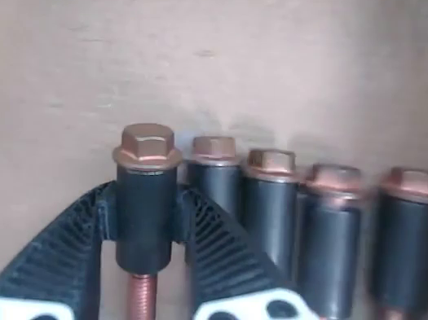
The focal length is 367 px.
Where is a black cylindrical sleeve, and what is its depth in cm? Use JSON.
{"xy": [144, 190], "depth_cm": 11.0}
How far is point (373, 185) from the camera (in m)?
0.140
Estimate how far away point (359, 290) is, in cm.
14.0
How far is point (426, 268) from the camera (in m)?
0.124
